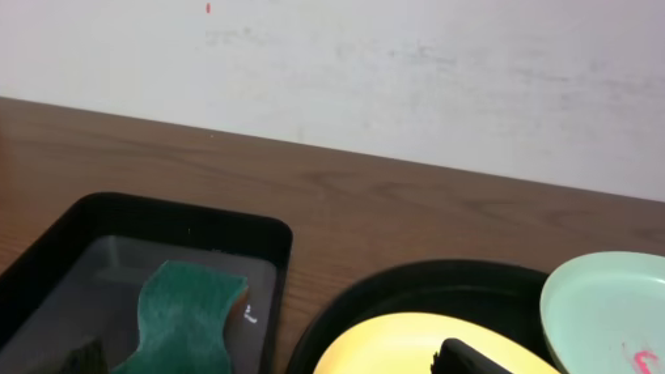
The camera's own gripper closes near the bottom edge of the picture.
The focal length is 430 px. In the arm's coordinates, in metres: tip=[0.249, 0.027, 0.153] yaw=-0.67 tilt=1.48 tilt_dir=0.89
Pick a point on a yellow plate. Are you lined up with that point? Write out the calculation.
Yellow plate: pixel (399, 365)
Going straight down, the gripper lands: below the picture
Gap right in the picture ≈ 0.106 m
Gap up in the picture ≈ 0.129 m
Picture right, in the arm's axes = (cos(yaw), sin(yaw)) = (cos(-0.67), sin(-0.67)) = (0.784, -0.621)
Picture up, in the arm's axes = (-sin(yaw), cos(yaw)) = (0.621, 0.784)
Move = gap right × picture right + gap up × picture up = 0.106 × (0.784, -0.621) + 0.129 × (0.621, 0.784) = (0.163, 0.035) m
New position = tip + move = (0.249, 0.027) + (0.163, 0.035) = (0.412, 0.062) m
Distance to move = √(0.163² + 0.035²) = 0.167 m
Lined up (within 0.02 m)? 0.167 ≥ 0.02, so no
